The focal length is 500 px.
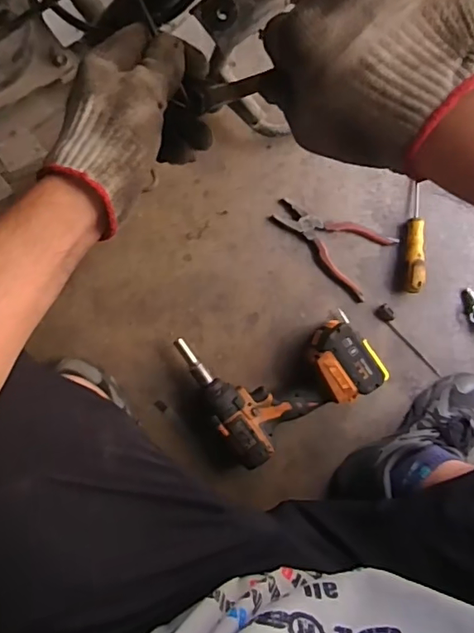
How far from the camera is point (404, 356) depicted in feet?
2.70

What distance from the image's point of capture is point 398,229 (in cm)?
80.6

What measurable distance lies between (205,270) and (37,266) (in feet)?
1.62

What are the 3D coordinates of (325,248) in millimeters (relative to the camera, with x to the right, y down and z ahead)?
(137, -105, 783)

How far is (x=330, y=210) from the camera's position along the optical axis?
814 millimetres

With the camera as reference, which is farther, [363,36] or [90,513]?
[90,513]

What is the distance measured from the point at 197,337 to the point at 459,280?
1.446 ft

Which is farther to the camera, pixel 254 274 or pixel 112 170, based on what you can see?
pixel 254 274

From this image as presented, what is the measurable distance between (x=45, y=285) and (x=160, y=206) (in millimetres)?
478

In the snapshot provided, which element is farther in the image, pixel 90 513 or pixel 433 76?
pixel 90 513

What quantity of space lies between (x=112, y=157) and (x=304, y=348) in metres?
0.55

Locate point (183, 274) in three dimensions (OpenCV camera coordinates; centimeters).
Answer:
(-8.1, -6.4, 76.3)

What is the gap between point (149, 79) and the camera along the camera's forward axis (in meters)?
0.30

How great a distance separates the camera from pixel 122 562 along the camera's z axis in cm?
39.0

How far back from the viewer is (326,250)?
0.79 metres

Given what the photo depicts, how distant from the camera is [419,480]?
674 millimetres

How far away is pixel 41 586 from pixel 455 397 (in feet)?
2.14

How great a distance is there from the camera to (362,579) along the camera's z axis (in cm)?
34.9

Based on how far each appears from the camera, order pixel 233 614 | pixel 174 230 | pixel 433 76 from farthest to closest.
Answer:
1. pixel 174 230
2. pixel 233 614
3. pixel 433 76

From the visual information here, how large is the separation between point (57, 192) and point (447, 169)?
20.7 cm

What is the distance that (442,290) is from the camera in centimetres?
83.2

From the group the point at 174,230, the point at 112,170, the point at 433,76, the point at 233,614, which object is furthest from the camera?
the point at 174,230

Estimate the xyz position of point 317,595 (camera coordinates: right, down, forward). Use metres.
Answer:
(0.053, 0.184, 0.335)
